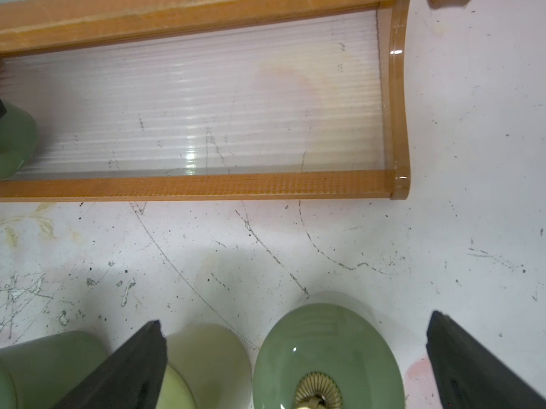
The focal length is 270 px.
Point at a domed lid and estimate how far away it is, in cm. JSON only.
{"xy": [321, 340], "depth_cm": 14.7}
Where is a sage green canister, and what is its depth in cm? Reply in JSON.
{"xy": [0, 388], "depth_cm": 16.6}
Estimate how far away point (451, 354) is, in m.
0.081
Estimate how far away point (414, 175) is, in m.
0.230
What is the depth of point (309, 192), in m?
0.216
